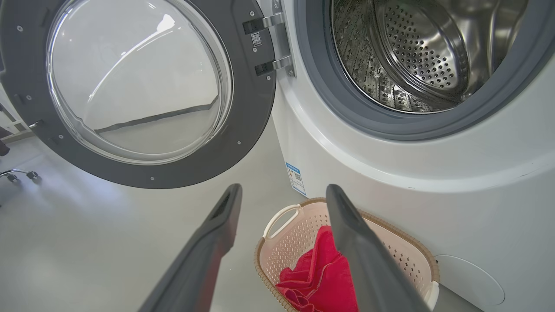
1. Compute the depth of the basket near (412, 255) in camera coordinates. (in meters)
0.349 m.
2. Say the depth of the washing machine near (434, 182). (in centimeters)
30.3 cm.
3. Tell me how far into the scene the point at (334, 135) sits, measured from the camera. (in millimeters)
427 mm.
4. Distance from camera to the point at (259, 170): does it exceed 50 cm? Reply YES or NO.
YES.
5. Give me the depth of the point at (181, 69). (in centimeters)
34.6 cm.
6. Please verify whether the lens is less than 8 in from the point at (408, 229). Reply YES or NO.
NO.
